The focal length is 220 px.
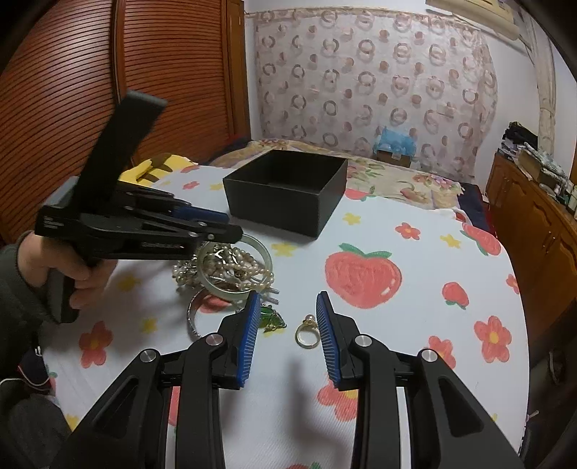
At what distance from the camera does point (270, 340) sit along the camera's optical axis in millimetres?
162

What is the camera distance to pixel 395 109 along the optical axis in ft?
4.975

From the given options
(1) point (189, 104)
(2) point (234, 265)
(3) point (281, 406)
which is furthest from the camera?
(1) point (189, 104)

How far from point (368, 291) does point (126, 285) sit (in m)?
0.260

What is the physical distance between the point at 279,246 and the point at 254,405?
0.540ft

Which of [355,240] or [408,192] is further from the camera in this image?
[408,192]

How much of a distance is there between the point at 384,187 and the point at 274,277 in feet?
3.145

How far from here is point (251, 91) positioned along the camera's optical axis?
1914 mm

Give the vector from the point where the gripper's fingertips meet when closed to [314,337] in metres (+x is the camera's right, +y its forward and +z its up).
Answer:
(0.020, 0.032, -0.036)

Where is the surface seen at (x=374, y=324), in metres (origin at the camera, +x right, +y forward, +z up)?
(0.072, 0.165, -0.067)

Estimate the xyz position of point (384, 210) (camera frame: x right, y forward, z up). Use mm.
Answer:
(139, 294, 47)

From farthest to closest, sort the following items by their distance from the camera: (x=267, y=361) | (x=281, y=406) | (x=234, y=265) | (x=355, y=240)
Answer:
(x=355, y=240), (x=234, y=265), (x=267, y=361), (x=281, y=406)

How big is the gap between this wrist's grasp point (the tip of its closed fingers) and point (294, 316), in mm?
54

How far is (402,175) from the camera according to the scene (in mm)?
1074

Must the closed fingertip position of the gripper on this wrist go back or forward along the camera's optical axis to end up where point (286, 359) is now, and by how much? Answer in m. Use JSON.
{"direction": "forward", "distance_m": 0.019}

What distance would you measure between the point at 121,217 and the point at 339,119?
6.943 feet

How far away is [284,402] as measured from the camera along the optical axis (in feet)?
0.404

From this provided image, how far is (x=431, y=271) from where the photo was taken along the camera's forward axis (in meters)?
0.203

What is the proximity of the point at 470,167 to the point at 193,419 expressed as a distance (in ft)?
7.390

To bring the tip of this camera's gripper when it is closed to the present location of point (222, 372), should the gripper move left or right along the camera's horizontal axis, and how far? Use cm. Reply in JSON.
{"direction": "left", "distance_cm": 2.4}

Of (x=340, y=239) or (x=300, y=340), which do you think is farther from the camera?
(x=340, y=239)

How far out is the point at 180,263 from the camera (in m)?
0.225

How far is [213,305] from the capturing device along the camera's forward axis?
0.188m

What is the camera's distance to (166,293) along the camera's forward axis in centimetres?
19.8

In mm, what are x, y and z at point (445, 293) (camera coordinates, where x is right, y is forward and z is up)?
(159, 179, -51)

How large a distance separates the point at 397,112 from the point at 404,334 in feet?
6.658
